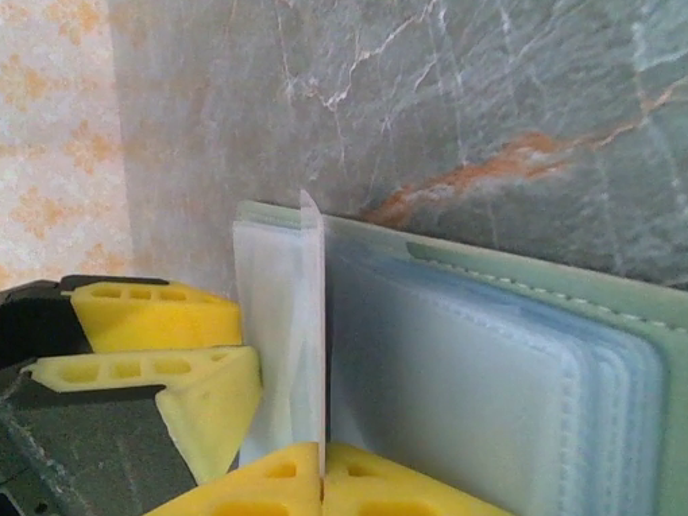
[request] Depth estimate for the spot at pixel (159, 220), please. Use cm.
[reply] 38.0
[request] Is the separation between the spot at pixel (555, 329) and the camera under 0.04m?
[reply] Nope
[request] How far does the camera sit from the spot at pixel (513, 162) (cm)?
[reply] 7.3
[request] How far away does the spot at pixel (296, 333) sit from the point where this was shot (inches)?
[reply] 5.1
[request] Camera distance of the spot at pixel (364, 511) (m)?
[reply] 0.069
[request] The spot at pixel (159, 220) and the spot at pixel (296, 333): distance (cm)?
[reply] 28.1
